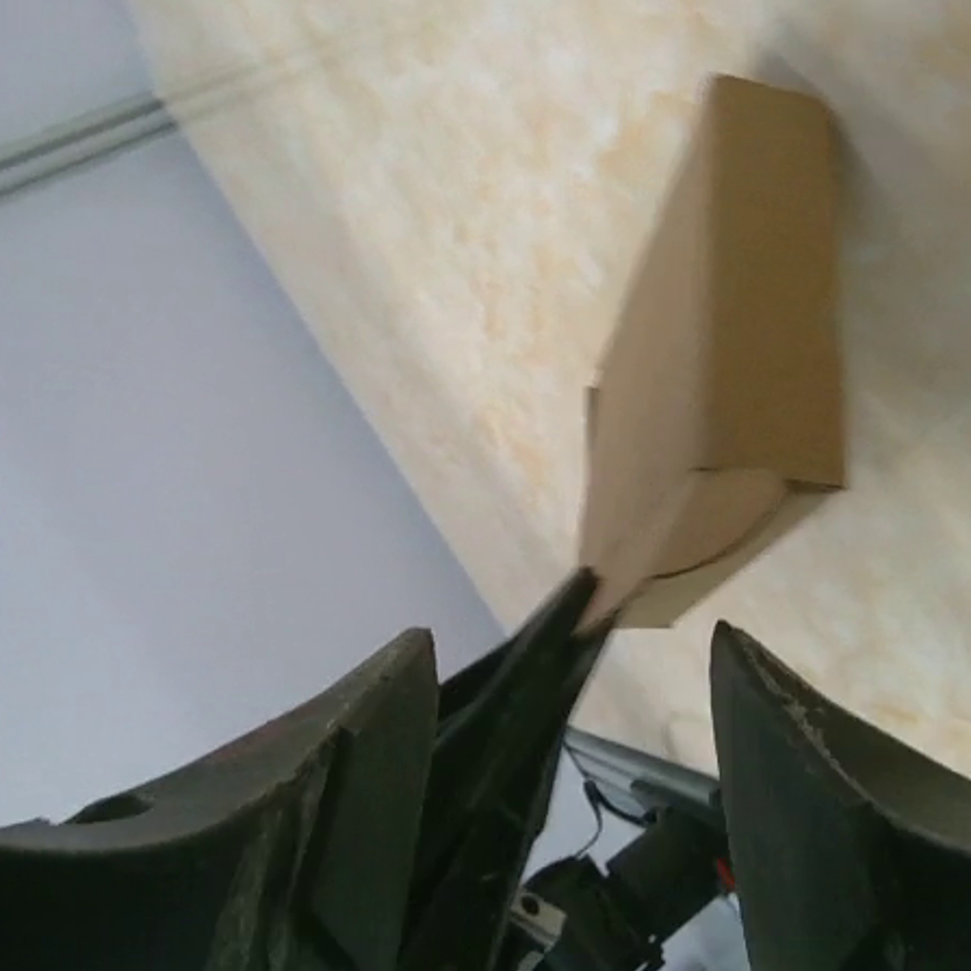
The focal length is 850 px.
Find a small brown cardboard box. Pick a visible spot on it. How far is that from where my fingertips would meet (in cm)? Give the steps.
Where the fingertips would meet: pixel (574, 642), depth ≈ 14.9 cm
Small brown cardboard box: pixel (714, 443), depth ≈ 13.9 cm
Ahead = object depth - fingertip depth = 13.9 - 14.9 = -1.0 cm
Right of the fingertips ≈ 2.3 cm
Down from the fingertips ≈ -3.4 cm
Distance = √(ahead² + right² + down²) = √((-1.0)² + 2.3² + (-3.4)²) = 4.2 cm
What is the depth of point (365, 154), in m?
0.41
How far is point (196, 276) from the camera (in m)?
0.81
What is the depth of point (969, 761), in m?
0.26
